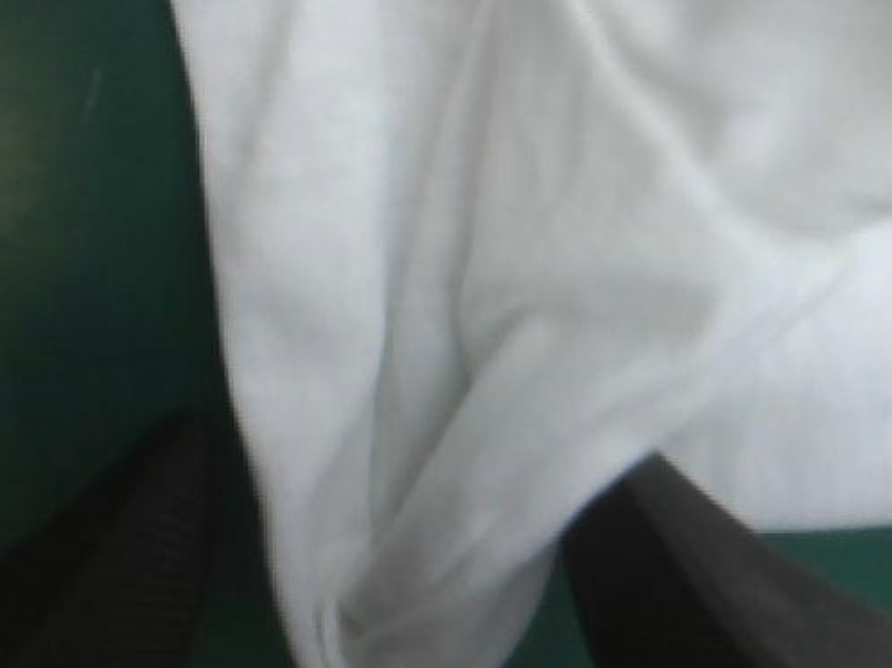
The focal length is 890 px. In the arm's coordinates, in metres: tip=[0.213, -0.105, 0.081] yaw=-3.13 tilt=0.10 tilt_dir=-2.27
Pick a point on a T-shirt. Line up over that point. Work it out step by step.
T-shirt: at (395, 392)
Going straight down, the gripper lands at: (399, 472)
Error right in the image ≈ 0.000 m
Error up in the image ≈ 0.011 m
Image right, in the arm's axes = (cos(yaw), sin(yaw)) = (cos(-3.13), sin(-3.13)) = (-1.000, -0.012)
Image up, in the arm's axes = (-sin(yaw), cos(yaw)) = (0.012, -1.000)
Move = error right × image right + error up × image up = 0.000 × (-1.000, -0.012) + 0.011 × (0.012, -1.000) = (0.000, -0.011) m
New position = tip + move = (0.213, -0.105) + (0.000, -0.011) = (0.213, -0.116) m
Length of the move = √(0.000² + (-0.011)²) = 0.011 m
Already lined up (within 0.02 m)? 0.011 < 0.02, so yes
